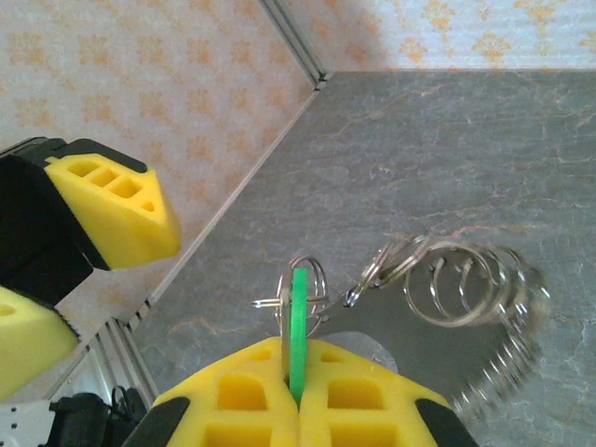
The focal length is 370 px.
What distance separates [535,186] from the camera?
426mm

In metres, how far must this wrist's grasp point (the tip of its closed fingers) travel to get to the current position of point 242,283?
0.53

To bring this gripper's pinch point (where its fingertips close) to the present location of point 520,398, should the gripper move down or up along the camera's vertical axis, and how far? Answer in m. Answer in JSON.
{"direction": "down", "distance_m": 0.126}

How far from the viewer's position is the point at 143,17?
64.1 centimetres

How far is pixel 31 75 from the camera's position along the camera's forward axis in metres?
0.57

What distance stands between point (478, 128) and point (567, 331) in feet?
0.98

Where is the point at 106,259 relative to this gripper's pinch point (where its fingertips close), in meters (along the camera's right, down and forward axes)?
(-0.092, -0.017, 0.076)

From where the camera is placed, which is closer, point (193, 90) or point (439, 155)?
point (439, 155)

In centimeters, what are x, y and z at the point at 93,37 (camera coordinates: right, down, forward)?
(-35.0, -30.7, 60.6)

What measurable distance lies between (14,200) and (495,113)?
1.833 ft

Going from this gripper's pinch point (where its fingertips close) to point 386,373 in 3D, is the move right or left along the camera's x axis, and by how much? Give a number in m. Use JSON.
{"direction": "right", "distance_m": 0.017}

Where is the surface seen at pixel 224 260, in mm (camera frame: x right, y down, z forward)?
(-141, 73, 667)

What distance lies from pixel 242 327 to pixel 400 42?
0.56m

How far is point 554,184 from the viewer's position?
1.365 feet

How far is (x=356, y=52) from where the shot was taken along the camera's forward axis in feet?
2.45

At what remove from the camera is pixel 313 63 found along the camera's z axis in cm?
85.8

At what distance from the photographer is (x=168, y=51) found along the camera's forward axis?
68.3 centimetres

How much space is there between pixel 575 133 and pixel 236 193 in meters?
0.58

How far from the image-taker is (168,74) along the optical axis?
27.38 inches

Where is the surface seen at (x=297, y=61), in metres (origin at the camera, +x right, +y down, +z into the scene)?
(-0.010, -0.374, 0.857)

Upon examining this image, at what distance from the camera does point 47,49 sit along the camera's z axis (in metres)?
0.58

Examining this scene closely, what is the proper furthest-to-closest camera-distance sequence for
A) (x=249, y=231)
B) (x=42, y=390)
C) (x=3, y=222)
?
(x=42, y=390)
(x=249, y=231)
(x=3, y=222)

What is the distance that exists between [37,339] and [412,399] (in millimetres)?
100

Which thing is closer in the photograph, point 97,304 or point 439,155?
point 439,155

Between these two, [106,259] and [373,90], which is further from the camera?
[373,90]

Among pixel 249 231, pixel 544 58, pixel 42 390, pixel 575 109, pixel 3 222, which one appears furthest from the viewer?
pixel 42 390

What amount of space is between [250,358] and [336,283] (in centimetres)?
43.5
